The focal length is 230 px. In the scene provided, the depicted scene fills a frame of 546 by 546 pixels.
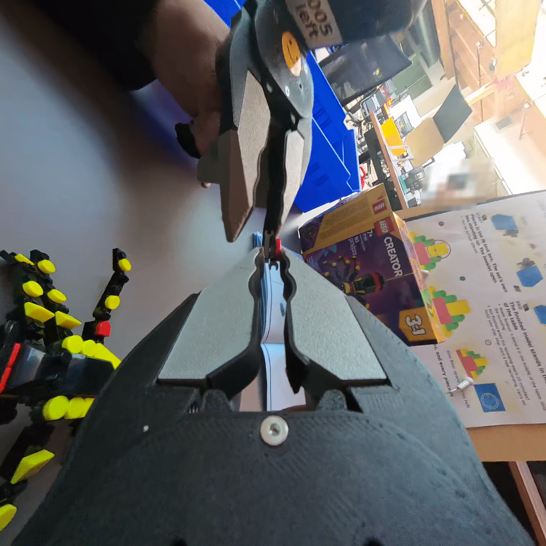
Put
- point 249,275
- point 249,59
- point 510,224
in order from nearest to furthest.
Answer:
point 249,275, point 249,59, point 510,224

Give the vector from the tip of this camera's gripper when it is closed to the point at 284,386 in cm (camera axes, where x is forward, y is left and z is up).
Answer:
(8.8, -1.2, -13.4)

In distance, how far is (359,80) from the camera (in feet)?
3.919

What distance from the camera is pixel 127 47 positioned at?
0.189 meters

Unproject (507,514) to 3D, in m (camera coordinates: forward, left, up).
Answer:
(0.042, -0.043, -0.044)

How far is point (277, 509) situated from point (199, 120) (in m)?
0.234

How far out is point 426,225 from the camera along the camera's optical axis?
1.159 ft

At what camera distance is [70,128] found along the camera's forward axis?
0.561 ft

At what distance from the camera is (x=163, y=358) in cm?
6.9

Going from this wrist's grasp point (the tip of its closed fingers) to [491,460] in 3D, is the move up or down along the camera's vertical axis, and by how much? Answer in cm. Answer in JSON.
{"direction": "down", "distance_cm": 23.4}

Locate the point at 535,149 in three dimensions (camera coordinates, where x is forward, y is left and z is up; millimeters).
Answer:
(4205, -4810, 2273)

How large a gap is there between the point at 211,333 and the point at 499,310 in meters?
0.392

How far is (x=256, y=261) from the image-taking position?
12.4 cm

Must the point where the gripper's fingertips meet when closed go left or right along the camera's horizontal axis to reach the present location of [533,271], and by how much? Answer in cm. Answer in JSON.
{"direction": "right", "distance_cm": 34.7}

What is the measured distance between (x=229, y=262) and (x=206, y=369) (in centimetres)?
18.7

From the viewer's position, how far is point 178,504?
4.0 centimetres

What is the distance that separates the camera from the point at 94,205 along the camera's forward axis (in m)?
0.167

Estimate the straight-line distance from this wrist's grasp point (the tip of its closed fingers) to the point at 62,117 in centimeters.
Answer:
18.6

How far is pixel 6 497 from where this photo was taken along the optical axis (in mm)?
97

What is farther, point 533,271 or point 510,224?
point 510,224

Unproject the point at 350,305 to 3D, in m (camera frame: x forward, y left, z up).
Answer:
(0.090, -0.030, -0.013)

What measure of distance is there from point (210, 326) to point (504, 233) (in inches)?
16.98

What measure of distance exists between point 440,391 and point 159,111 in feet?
1.031

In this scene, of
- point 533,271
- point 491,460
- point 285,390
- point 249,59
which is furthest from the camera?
point 533,271

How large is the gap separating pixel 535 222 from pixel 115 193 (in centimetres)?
50.8

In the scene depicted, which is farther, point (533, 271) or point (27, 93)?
point (533, 271)
